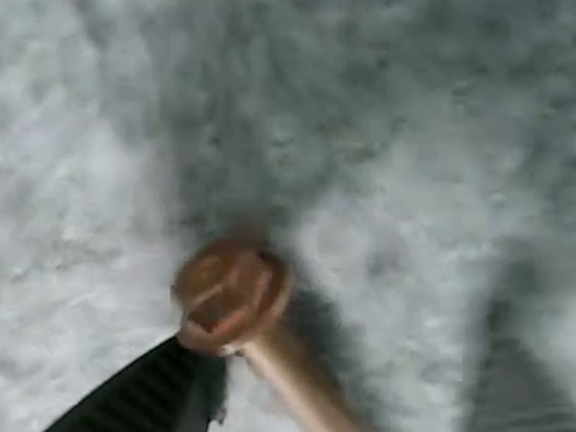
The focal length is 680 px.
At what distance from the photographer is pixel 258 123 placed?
103 millimetres

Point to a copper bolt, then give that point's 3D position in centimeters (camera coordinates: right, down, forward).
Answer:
(291, 389), at (0.1, 3.0, 11.5)

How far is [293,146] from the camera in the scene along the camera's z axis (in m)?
0.10

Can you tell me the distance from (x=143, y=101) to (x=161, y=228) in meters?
0.02

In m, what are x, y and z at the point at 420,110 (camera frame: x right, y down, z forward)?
(0.019, -0.015, 0.101)

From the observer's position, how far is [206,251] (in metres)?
0.11

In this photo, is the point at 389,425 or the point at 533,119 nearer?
the point at 533,119

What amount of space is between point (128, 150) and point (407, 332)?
0.06 meters

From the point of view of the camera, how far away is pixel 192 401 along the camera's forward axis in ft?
0.37

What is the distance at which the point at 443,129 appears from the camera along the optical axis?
10.2 centimetres

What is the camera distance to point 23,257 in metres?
0.11

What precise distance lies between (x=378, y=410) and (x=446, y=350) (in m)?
0.02

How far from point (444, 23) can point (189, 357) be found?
0.07 meters

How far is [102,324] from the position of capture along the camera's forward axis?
11.8cm

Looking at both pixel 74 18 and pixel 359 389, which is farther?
pixel 359 389

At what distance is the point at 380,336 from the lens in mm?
117

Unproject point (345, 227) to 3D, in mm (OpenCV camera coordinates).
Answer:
(9, 2, 109)
